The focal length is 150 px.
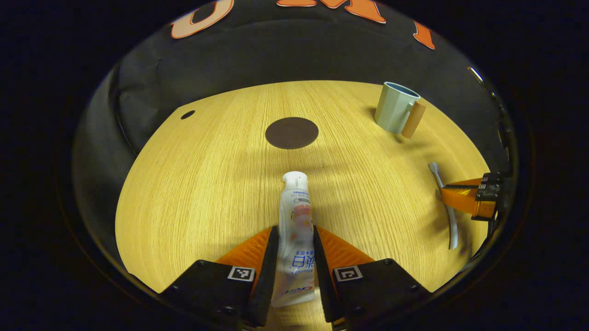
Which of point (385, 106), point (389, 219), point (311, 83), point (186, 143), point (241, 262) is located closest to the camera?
point (241, 262)

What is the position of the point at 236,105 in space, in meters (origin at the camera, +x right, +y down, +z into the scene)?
(-0.148, -0.184, 0.318)

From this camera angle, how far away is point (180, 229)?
0.139 meters

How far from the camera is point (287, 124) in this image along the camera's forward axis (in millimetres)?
250

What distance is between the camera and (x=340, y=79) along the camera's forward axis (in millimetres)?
402

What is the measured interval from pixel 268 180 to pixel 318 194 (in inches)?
2.55

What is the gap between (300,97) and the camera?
0.318 meters

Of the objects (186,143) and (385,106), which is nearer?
(385,106)

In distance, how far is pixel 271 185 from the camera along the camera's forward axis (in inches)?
7.04

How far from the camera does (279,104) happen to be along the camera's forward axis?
300 millimetres

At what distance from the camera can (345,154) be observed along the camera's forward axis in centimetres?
20.2

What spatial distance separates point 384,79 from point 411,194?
0.521 metres

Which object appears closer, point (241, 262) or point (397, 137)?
point (241, 262)

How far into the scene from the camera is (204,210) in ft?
0.519

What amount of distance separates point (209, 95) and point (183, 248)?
520 millimetres

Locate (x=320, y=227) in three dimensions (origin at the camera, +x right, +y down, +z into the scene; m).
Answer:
(0.025, 0.067, 0.138)

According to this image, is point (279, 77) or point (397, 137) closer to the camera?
point (397, 137)

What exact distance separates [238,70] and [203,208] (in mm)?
453

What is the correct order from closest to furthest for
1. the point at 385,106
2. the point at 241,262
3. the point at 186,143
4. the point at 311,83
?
the point at 241,262 < the point at 385,106 < the point at 186,143 < the point at 311,83

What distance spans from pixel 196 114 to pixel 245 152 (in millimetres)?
276

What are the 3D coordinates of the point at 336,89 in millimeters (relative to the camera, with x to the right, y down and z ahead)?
(116, -257, 348)

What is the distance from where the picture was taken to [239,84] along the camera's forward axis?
0.387 metres

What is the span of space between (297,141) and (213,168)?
13.9 centimetres
